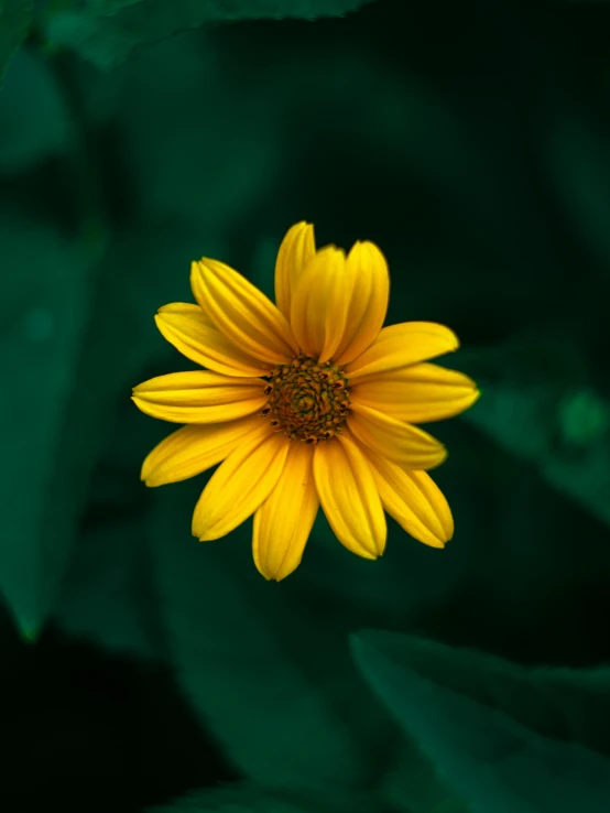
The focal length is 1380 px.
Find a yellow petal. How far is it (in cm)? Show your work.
Pixel: (286, 516)
Edges: (270, 577), (305, 444)
Size in the image = sqrt((305 - 270)^2 + (577 - 444)^2) = 138 px
True size: about 2.2 cm
Depth = focal length * true size / size in the image = 1380 * 2.2 / 138 = 22.0 cm
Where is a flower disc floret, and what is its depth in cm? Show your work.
Pixel: (307, 399)
Edges: (268, 377), (345, 420)
Size in the image = sqrt((345 - 268)^2 + (420 - 377)^2) = 88 px
True size: about 1.5 cm
Depth = focal length * true size / size in the image = 1380 * 1.5 / 88 = 23.5 cm
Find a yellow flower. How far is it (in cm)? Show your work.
Pixel: (305, 404)
Edges: (206, 259), (434, 546)
Size in the image = sqrt((434 - 206)^2 + (546 - 259)^2) = 367 px
True size: about 6.0 cm
Depth = focal length * true size / size in the image = 1380 * 6.0 / 367 = 22.6 cm
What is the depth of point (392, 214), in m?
0.35
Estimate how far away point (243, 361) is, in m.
0.24
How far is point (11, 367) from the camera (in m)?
0.30
